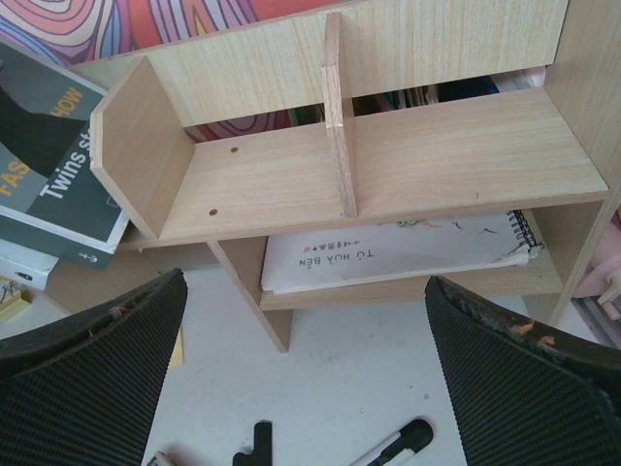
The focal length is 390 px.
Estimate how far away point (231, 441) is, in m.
0.462
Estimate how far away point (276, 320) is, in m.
0.487
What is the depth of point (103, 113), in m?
0.296
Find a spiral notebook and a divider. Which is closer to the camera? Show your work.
Spiral notebook: at (305, 261), depth ≈ 44.1 cm
Divider: at (141, 146), depth ≈ 34.0 cm
Comparison: 34.0 < 44.1
Closer: divider
